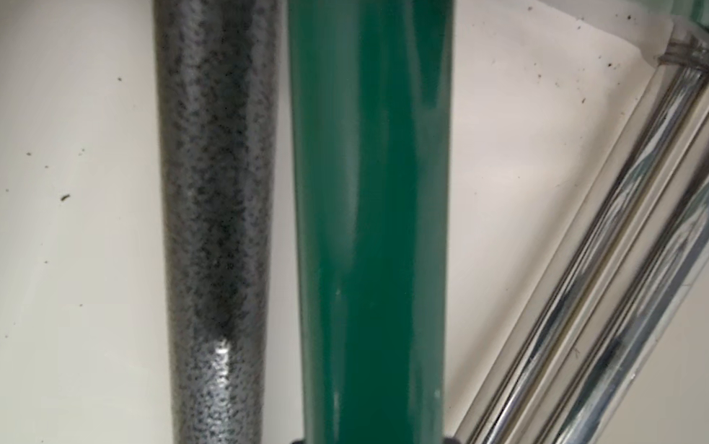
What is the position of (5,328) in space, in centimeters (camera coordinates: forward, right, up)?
(14.2, -10.0, -2.8)

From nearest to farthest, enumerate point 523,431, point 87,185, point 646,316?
point 87,185 < point 646,316 < point 523,431

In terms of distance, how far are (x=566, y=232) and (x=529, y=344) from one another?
0.045m

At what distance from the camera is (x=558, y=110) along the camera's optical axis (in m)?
0.185

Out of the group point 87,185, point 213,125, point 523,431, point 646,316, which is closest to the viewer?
point 213,125

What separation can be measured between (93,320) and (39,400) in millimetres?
30

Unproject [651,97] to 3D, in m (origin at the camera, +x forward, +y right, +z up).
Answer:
(0.180, 0.112, 0.044)

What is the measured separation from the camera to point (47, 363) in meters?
0.152

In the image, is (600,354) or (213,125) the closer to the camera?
(213,125)

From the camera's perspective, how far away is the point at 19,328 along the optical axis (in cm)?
14.4

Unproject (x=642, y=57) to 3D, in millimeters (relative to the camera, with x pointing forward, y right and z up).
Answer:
(192, 117, 63)

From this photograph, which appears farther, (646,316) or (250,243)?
(646,316)

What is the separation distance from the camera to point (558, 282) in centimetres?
19.5

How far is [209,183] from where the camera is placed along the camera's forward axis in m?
0.090

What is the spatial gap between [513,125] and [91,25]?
0.458 ft

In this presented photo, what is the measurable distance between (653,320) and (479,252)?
0.063m

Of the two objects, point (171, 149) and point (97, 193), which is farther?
point (97, 193)

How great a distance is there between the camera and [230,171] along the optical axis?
0.295 feet

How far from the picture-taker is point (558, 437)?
180 millimetres

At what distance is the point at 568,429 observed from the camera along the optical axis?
0.179m

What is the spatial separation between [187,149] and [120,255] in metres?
0.073

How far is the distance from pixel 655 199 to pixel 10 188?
0.201m

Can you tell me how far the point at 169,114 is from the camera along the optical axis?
0.284ft
